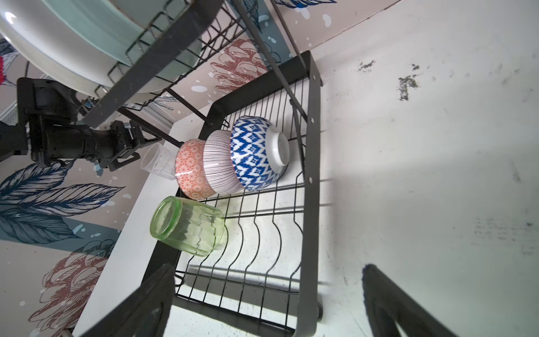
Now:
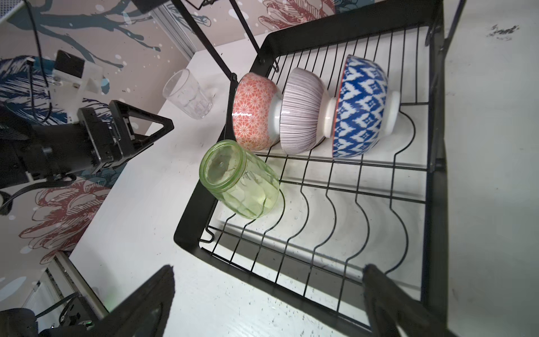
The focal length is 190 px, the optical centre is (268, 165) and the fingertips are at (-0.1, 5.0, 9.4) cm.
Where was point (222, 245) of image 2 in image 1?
[185, 285]
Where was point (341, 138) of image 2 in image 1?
[242, 176]
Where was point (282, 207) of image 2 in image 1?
[227, 239]
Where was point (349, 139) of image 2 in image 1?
[248, 176]
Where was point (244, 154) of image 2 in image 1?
[180, 204]
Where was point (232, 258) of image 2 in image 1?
[191, 294]
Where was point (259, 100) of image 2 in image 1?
[194, 160]
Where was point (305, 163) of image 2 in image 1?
[241, 198]
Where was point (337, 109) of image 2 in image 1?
[232, 157]
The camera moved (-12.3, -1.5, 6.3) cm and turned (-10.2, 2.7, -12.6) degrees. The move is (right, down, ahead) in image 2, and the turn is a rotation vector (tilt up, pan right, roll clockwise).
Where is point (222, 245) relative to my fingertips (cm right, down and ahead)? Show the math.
In image 1: (185, 285)
Lens distortion: small
Without the rotation = (185, 285) rotated by (10.2, -2.7, 12.6) degrees = (162, 225)
Disparity in x = 162 - 222 = -60 px
Pixels from centre = 162 - 268 = -106 px
Depth = (focal length * move right - pixels from centre * move ahead) / disparity = (190 * (-12.3) - (-106) * 6.3) / (-60) = (-2337 - (-667.8)) / (-60) = -1669.2 / (-60) = 27.8 cm
Right of the camera: about -6.8 cm
Down from the camera: about 11.0 cm
Offset = (right, down, depth) - fingertips = (-6.8, 11.0, 27.8) - (-0.1, 5.0, 9.4) = (-6.7, 6.0, 18.4) cm
If I closed now, would that point be between the fingertips? no
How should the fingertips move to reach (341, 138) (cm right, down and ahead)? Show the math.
In image 1: (242, 176)
Lens distortion: small
Without the rotation = (242, 176) rotated by (10.2, -2.7, 12.6) degrees = (235, 135)
Disparity in x = 235 - 341 = -106 px
Pixels from centre = 235 - 268 = -33 px
Depth = (focal length * move right - pixels from centre * move ahead) / disparity = (190 * (-12.3) - (-33) * 6.3) / (-106) = (-2337 - (-207.9)) / (-106) = -2129.1 / (-106) = 20.1 cm
Right of the camera = (x - centre x) * depth / focal length = (341 - 268) * 20.1 / 190 = 7.7 cm
Down from the camera = (y - centre y) * depth / focal length = (138 - 165) * 20.1 / 190 = -2.9 cm
Offset = (right, down, depth) - fingertips = (7.7, -2.9, 20.1) - (-0.1, 5.0, 9.4) = (7.8, -7.9, 10.7) cm
If I closed now, would that point be between the fingertips? no
